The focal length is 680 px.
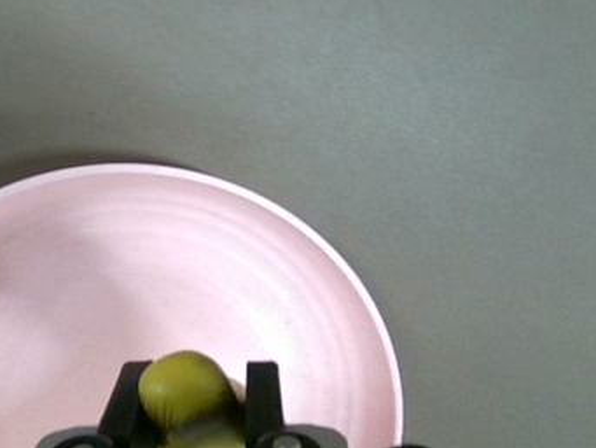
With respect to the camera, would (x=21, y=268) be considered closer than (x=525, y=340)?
Yes

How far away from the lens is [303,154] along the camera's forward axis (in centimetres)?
25.3

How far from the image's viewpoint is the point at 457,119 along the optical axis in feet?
0.86

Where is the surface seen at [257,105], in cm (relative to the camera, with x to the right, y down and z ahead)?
(-1.5, -4.3, 24.8)

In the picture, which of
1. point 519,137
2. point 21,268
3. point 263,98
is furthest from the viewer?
point 519,137

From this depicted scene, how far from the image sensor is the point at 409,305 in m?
0.27

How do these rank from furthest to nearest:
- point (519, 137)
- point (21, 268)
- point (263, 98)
point (519, 137)
point (263, 98)
point (21, 268)

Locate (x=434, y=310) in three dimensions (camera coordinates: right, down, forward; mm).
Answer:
(53, 34, 271)

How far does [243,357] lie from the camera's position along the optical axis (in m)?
0.25

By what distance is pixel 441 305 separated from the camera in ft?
0.89

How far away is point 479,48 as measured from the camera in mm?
262

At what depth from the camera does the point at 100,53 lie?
0.23 metres

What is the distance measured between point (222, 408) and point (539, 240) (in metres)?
0.18

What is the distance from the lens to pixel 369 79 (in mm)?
255

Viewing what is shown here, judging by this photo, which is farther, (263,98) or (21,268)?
(263,98)

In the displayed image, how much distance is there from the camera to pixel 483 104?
0.869 ft

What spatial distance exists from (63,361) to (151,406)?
4.57 inches

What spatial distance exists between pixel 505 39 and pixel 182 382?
192 mm

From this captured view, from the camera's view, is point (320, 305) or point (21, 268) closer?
point (21, 268)

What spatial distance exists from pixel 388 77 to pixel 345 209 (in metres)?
0.05

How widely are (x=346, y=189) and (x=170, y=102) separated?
0.240 feet

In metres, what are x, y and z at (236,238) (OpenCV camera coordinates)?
(-0.022, 0.005, 0.240)

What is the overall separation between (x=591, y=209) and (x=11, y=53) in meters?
0.23
